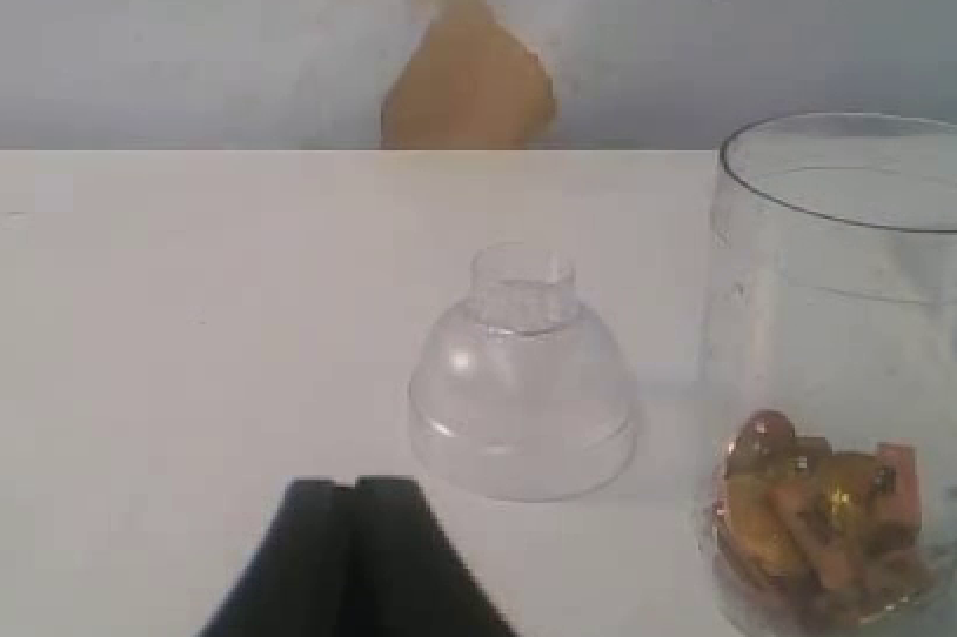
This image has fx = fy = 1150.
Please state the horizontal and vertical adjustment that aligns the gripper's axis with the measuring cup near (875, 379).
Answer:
11.5 centimetres right; 4.5 centimetres down.
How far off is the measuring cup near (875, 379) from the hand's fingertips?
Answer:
17.4 centimetres.
